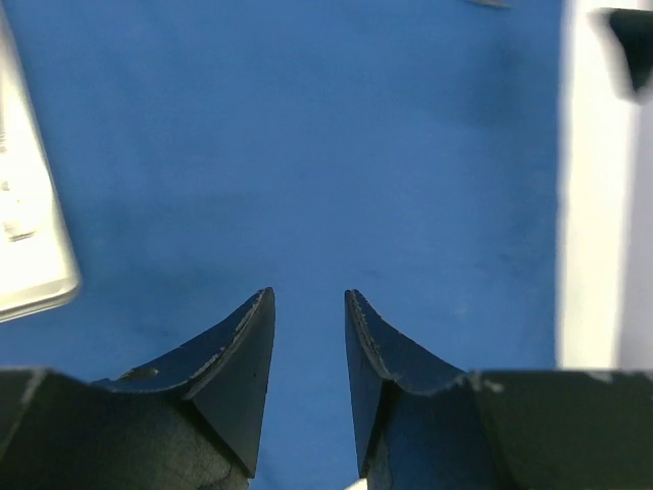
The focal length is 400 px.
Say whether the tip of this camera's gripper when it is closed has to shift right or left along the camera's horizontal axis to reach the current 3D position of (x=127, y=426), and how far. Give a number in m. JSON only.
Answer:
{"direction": "left", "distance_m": 0.017}

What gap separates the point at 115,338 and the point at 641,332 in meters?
0.871

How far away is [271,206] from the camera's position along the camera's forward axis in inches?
12.92

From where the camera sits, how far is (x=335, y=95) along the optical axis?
0.350 metres

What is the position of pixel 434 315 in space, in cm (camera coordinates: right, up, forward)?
(12.0, -7.3, 44.0)

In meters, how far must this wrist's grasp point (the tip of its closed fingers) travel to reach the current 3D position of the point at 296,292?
0.201

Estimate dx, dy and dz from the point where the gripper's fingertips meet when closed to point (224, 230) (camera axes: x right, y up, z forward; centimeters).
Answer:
(-7.2, 3.2, 16.0)

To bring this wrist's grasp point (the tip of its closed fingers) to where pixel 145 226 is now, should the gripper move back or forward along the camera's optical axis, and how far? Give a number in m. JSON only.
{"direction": "forward", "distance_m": 0.129}

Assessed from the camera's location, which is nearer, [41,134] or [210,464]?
[210,464]

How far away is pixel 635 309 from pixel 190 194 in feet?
2.718

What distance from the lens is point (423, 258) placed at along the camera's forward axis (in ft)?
1.392

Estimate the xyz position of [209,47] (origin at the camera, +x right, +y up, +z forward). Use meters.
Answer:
(-0.084, 0.147, 0.290)

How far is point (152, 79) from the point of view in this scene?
27.2 cm

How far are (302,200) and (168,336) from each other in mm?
151

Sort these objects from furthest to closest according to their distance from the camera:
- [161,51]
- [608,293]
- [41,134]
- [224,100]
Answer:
1. [608,293]
2. [224,100]
3. [161,51]
4. [41,134]

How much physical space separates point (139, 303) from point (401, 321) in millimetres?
252

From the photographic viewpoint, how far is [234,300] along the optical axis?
1.046 ft

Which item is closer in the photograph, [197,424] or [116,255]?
[197,424]

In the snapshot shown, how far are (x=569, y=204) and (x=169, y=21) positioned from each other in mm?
554

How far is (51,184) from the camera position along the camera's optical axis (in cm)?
24.6

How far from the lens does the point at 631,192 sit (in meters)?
0.677

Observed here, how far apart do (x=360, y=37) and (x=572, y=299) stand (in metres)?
0.501

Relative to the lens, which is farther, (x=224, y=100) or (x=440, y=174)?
(x=440, y=174)

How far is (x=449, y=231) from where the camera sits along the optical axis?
441 mm

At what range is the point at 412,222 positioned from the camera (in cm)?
41.2

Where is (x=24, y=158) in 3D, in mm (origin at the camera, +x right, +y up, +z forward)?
(-179, 54, 237)

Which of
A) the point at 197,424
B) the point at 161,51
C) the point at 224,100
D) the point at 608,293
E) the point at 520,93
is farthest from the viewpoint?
the point at 608,293
